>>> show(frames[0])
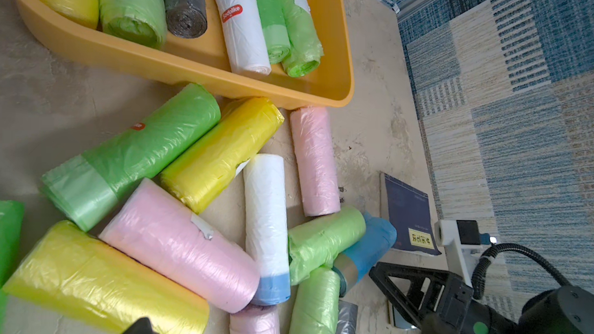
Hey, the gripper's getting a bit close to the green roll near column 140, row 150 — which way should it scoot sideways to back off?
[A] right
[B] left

[A] right

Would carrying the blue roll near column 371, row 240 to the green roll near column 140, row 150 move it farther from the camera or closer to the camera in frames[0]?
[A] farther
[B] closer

[B] closer

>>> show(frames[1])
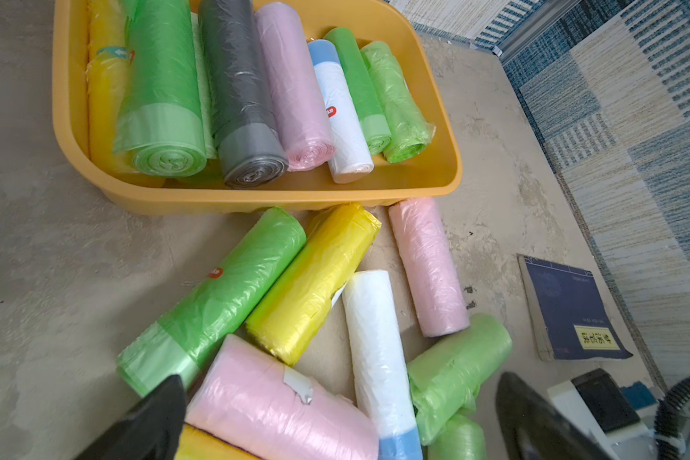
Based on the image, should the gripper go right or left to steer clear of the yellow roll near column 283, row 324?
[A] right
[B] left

[A] right

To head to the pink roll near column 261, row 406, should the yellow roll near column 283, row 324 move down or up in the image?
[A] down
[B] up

[A] down

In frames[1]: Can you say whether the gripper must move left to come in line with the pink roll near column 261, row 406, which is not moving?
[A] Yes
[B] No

[A] Yes

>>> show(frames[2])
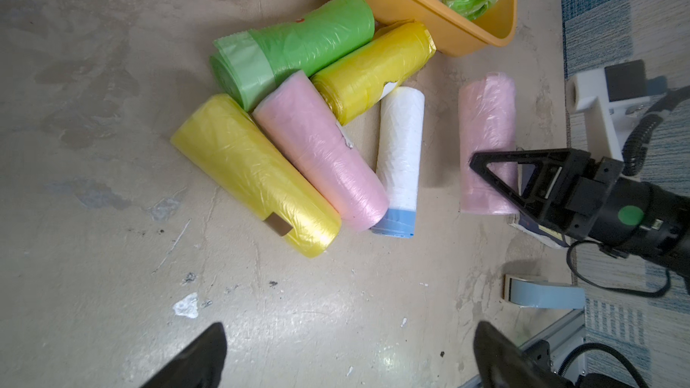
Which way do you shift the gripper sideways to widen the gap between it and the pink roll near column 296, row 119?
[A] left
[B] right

[B] right

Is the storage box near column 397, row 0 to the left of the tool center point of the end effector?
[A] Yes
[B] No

[B] No

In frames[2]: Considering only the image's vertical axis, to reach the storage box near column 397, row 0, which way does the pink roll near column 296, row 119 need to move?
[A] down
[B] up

[B] up

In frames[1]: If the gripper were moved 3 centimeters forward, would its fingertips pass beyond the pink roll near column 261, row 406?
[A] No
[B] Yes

[A] No

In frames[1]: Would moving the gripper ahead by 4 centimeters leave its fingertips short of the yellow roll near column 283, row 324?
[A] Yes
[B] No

[A] Yes

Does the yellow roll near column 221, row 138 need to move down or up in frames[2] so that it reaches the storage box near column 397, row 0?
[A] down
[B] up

[B] up

